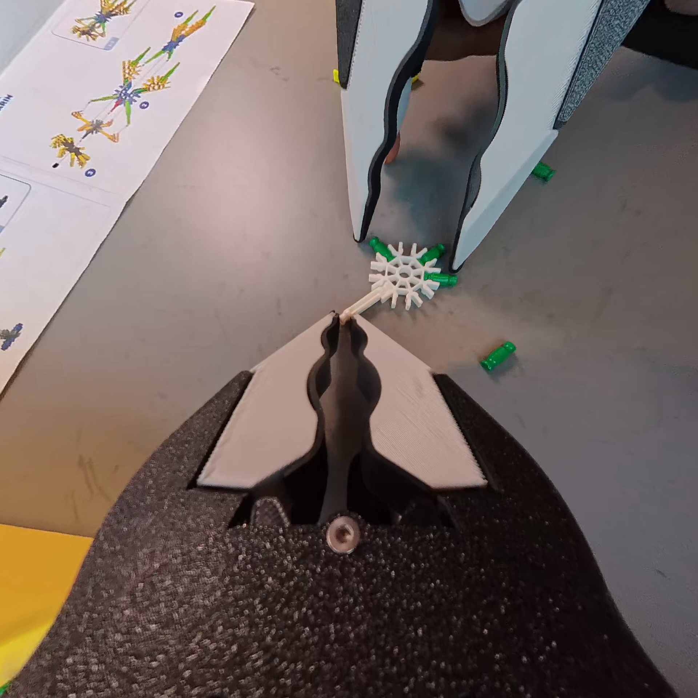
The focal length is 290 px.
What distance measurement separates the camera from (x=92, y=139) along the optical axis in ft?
0.646

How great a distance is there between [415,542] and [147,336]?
169mm

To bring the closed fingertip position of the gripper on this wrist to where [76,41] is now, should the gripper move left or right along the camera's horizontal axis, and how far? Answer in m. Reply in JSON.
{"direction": "left", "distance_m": 0.205}

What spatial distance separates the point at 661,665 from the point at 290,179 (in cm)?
28.9

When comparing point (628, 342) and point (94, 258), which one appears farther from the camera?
point (94, 258)

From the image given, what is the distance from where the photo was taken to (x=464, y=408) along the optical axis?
84mm

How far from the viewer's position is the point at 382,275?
0.164 metres

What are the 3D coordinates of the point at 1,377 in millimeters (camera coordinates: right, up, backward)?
(-186, -16, -157)

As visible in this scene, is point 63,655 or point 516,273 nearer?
point 63,655

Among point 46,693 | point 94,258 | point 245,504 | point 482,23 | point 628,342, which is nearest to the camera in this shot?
point 46,693

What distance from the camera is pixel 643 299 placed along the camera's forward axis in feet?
0.504

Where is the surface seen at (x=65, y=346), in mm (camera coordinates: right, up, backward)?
(-155, 1, -161)

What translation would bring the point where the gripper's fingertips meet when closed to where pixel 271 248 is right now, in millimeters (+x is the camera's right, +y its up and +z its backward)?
(-46, 45, -19)

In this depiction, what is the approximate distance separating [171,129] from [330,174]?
0.115 meters

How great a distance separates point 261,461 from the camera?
0.069 meters

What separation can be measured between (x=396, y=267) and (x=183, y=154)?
0.525ft

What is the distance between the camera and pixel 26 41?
218 mm

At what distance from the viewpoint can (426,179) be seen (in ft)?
0.587

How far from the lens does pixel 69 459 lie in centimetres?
14.5

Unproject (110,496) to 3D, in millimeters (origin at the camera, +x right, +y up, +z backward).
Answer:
(-114, -71, -140)

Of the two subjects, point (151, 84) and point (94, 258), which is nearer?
point (94, 258)

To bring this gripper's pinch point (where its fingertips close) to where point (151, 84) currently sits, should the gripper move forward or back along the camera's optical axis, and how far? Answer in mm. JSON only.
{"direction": "forward", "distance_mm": 55}

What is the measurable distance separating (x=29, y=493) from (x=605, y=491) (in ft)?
0.887

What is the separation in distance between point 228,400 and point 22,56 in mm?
336

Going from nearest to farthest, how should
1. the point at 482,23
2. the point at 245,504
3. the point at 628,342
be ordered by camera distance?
the point at 245,504 < the point at 482,23 < the point at 628,342

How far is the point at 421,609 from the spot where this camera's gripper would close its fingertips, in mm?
122

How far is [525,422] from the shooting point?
0.463 ft
